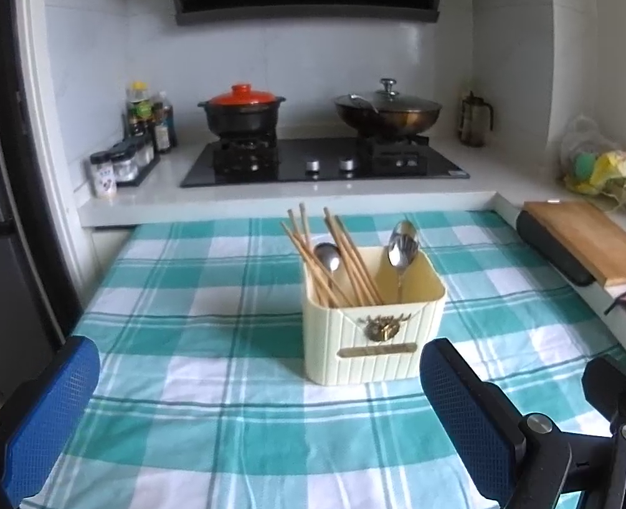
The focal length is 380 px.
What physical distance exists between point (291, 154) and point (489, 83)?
76.8 centimetres

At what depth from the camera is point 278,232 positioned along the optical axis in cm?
80.6

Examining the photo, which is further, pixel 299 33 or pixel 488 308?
pixel 299 33

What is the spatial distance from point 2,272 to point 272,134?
0.870 metres

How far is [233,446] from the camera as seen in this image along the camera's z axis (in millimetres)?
381

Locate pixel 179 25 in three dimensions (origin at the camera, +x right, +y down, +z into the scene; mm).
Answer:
(-414, -742, 1034)

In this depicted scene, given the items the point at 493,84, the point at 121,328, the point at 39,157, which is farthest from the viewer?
the point at 493,84

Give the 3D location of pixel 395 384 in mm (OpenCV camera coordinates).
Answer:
(108, 165, 464)

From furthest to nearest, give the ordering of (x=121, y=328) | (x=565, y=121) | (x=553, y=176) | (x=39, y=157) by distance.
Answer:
(x=553, y=176), (x=565, y=121), (x=39, y=157), (x=121, y=328)

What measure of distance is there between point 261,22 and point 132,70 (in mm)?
487

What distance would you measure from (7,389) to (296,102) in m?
1.517

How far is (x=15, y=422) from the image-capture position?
6.1 cm

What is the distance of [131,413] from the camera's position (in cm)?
40.2

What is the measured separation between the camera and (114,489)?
1.014ft

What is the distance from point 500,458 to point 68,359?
0.366ft

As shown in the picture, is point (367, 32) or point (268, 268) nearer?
point (268, 268)

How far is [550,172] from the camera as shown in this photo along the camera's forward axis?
0.956m

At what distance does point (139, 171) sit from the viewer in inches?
38.21

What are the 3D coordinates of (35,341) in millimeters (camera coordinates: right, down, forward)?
(-813, 277, 909)

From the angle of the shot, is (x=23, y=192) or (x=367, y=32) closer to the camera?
(x=23, y=192)

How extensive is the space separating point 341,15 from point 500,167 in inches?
27.37

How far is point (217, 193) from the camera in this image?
2.821ft

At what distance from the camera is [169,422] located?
39.9 centimetres
